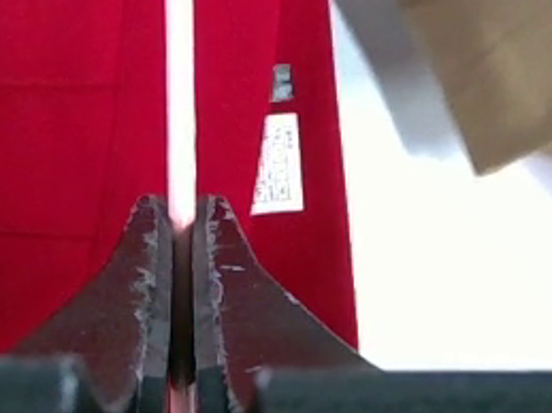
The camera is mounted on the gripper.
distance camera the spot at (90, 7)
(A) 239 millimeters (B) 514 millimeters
(A)

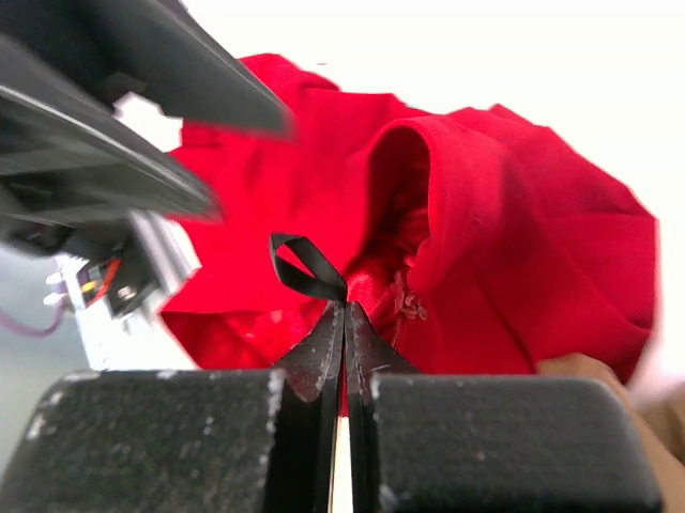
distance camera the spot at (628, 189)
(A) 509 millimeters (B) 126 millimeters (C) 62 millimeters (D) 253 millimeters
(D)

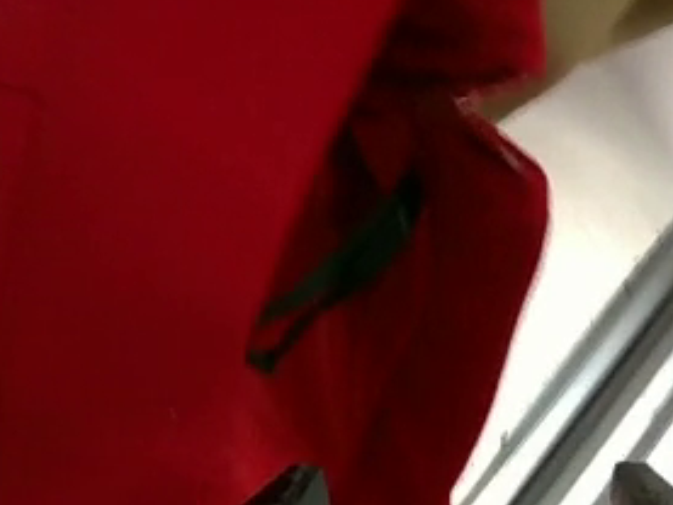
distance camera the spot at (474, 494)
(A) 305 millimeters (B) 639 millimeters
(A)

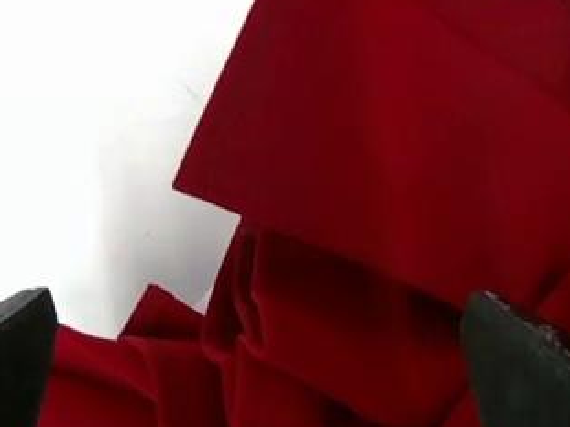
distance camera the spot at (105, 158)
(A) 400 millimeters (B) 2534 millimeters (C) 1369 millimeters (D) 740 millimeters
(A)

